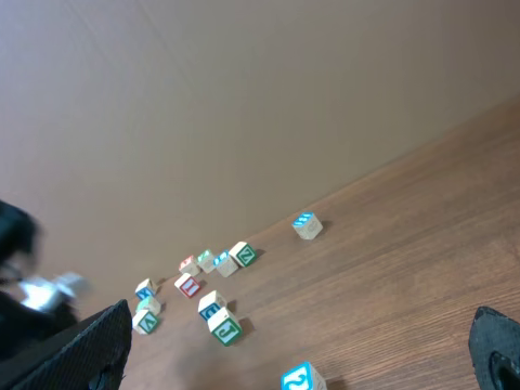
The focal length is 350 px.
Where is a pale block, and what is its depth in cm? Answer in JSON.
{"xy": [225, 265], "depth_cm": 60.0}
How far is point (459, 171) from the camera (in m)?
0.47
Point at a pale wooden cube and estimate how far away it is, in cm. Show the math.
Pixel: (211, 302)
Edges: (199, 312), (221, 297)
Size in the image = sqrt((221 - 199)^2 + (312 - 297)^2) = 27 px
True size ≈ 3.6 cm
Distance from the camera = focal length * true size / size in the image = 350 * 3.6 / 27 = 46.7 cm
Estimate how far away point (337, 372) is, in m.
0.32
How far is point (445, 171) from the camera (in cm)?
48.6
